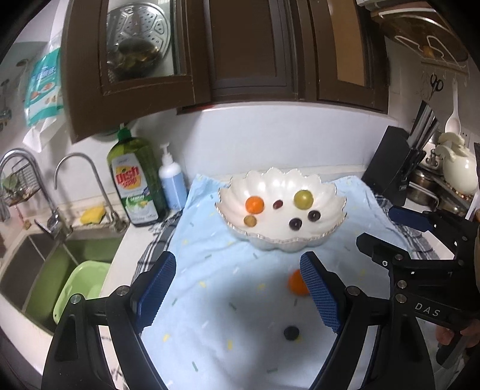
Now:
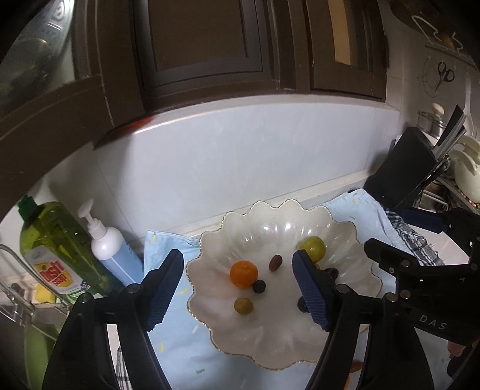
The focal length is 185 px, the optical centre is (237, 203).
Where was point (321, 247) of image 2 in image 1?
[310, 198]
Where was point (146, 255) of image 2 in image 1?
[192, 188]
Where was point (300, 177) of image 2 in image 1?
[304, 157]
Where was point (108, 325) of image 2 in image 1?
[146, 232]
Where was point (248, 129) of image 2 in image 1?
[269, 119]
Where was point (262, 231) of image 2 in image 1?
[273, 185]
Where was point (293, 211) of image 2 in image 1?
[296, 176]
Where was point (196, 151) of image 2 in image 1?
[237, 127]
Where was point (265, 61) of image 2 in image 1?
[289, 79]
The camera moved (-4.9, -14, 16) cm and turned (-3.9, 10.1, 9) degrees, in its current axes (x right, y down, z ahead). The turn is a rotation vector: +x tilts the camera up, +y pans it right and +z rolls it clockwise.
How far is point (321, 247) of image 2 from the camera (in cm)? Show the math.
Same point in image 1: (310, 198)
Lens distortion: too large to triangulate
Depth by eye: about 27.5 cm
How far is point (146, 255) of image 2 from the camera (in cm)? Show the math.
Same point in image 1: (192, 188)
Lens distortion: too large to triangulate
Depth by eye: about 29.3 cm
